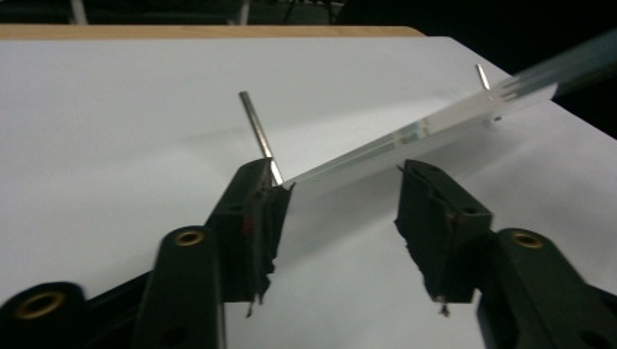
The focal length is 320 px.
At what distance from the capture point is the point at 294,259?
17.8 cm

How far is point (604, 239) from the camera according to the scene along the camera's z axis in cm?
27.9

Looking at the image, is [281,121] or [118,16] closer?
[281,121]

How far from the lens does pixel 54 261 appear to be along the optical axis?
0.471 feet

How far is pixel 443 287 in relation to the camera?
3.03 inches

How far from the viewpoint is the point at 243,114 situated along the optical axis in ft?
0.851

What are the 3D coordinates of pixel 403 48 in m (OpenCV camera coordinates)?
(0.150, -0.194, 0.487)

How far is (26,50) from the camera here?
240 millimetres

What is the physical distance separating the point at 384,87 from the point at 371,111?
0.213ft

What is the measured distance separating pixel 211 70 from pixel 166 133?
0.099 metres

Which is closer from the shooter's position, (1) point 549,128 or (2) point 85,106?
(2) point 85,106

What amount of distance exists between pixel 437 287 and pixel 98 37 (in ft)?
1.184

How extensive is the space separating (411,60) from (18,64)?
17.19 inches

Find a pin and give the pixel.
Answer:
[258,134]

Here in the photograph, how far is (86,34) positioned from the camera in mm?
300

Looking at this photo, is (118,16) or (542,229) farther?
(118,16)

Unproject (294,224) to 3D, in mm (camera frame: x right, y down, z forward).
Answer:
(-8, 31, 195)

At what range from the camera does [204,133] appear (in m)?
0.230
